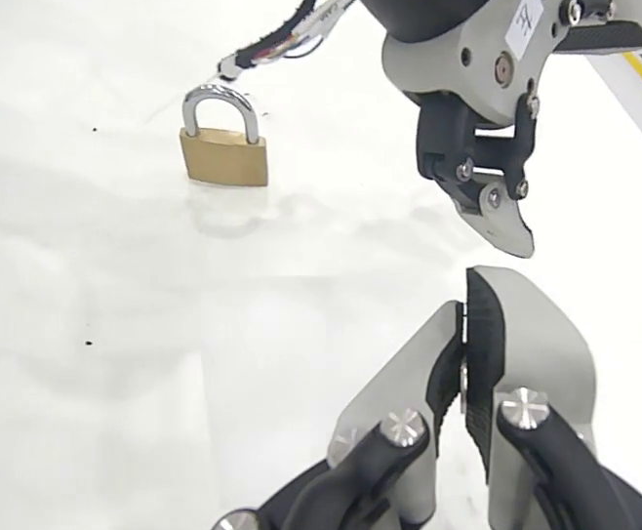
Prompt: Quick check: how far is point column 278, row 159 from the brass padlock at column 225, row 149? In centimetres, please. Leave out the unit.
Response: 4.4

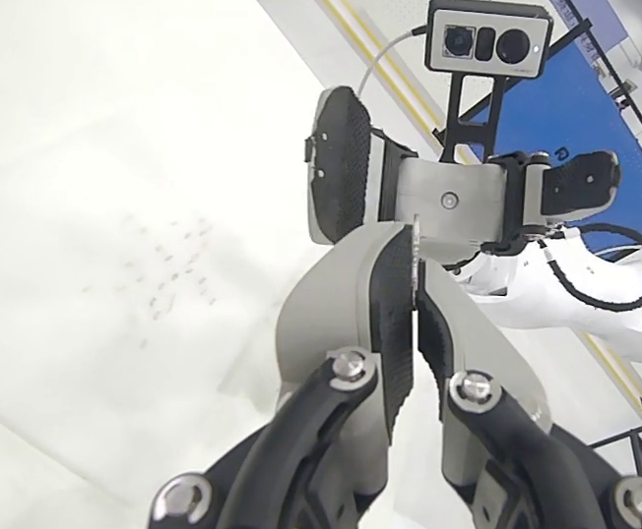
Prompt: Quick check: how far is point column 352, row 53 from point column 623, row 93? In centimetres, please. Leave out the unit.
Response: 169.5

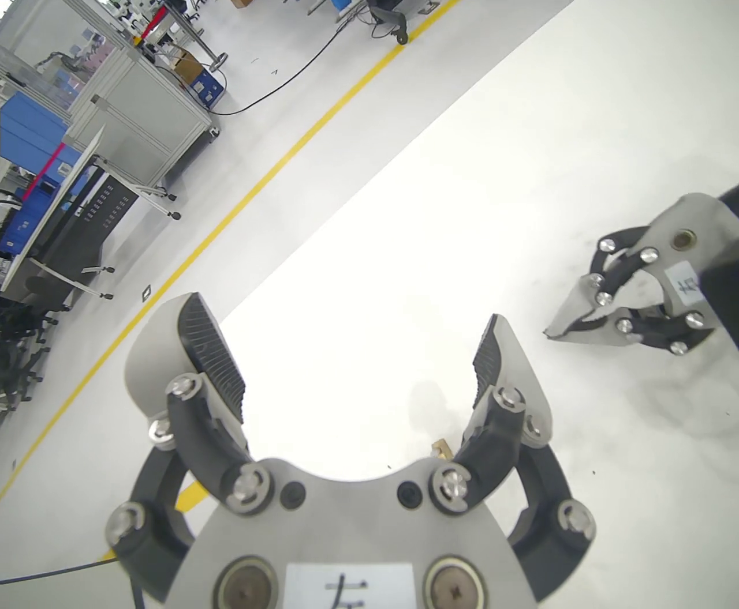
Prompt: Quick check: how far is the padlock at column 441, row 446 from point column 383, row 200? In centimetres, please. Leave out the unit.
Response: 33.7

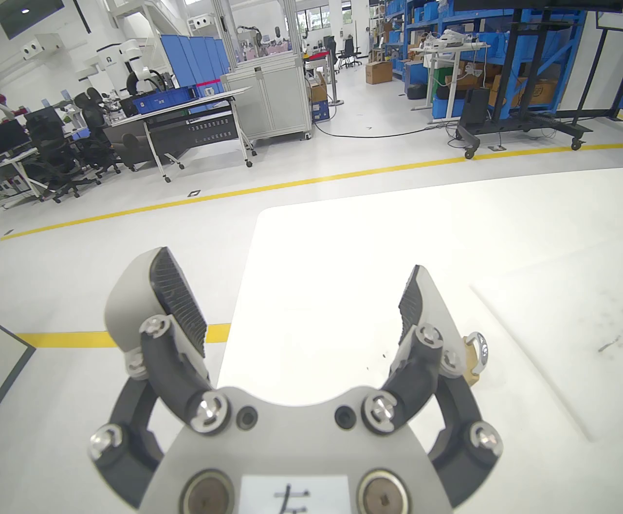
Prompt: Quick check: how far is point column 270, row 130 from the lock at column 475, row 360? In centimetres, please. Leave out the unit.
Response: 331.5

